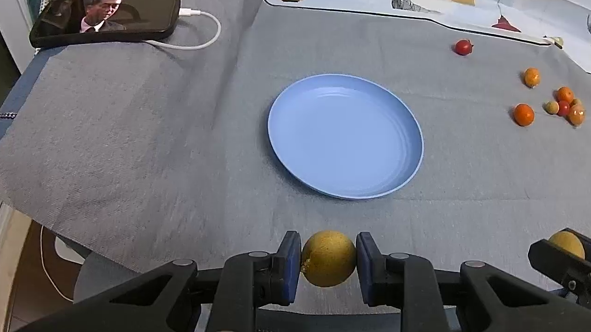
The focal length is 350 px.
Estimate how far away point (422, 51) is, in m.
0.592
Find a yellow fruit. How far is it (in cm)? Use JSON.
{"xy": [329, 264], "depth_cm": 12.9}
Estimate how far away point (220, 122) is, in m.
0.404
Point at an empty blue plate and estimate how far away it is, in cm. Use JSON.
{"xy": [293, 143], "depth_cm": 41.9}
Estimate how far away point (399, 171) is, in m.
0.423
